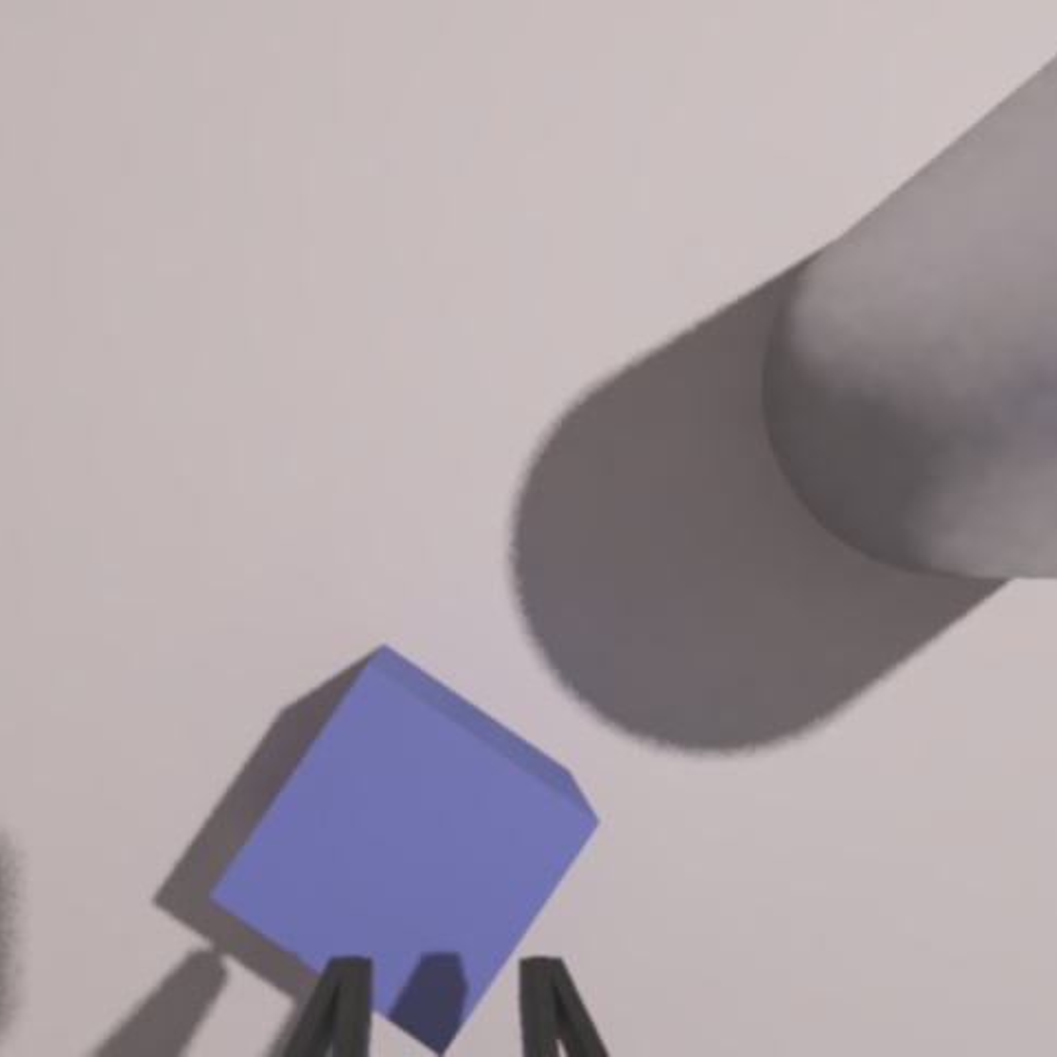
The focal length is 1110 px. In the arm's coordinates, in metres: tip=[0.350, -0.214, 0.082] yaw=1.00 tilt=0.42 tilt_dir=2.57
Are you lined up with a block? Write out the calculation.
Block: at (412, 846)
Going straight down, the gripper lands at: (446, 911)
Error right in the image: about -0.005 m
Error up in the image: about 0.009 m
Image right, in the arm's axes = (cos(yaw), sin(yaw)) = (cos(1.00), sin(1.00)) = (0.540, 0.841)
Image up, in the arm's axes = (-sin(yaw), cos(yaw)) = (-0.841, 0.540)
Move = error right * image right + error up * image up = -0.005 * (0.540, 0.841) + 0.009 * (-0.841, 0.540) = (-0.010, 0.001) m
New position = tip + move = (0.350, -0.214) + (-0.010, 0.001) = (0.340, -0.213) m
Distance to move = sqrt((-0.010)^2 + 0.001^2) = 0.010 m
Lined up (within 0.02 m)? 0.010 < 0.02, so yes
